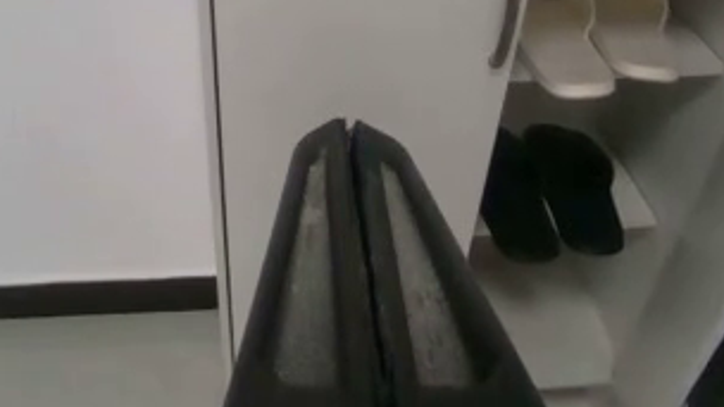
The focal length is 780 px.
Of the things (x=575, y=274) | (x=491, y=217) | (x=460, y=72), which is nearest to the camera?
(x=460, y=72)

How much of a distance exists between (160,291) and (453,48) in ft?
2.514

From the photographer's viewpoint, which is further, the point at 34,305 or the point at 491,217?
the point at 34,305

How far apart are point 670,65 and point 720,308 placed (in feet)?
0.910

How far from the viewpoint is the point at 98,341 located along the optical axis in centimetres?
125.0

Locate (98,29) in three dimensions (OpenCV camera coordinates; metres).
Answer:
(-0.333, -0.220, 0.953)

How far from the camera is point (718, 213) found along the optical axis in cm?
90.1

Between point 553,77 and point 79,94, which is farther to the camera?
point 79,94

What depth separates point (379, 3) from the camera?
2.119ft

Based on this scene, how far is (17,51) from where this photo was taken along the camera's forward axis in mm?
955

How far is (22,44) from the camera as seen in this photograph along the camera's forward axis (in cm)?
94.8

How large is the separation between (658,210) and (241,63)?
0.612 meters

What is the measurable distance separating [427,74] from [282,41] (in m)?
0.139

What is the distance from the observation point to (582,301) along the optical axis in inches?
47.91

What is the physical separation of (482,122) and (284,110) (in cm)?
19.2

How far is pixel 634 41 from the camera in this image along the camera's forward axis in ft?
2.833

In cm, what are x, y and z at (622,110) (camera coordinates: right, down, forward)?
(34.9, -12.7, 109.0)

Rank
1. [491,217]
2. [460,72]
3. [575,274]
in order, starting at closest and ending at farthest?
1. [460,72]
2. [491,217]
3. [575,274]

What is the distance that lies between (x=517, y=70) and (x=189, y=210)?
0.575m

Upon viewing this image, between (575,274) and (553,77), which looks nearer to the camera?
(553,77)

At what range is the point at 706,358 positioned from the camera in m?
0.942

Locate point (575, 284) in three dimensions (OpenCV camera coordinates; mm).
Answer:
(323, 123, 1236)

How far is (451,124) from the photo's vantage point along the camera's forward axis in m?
0.754
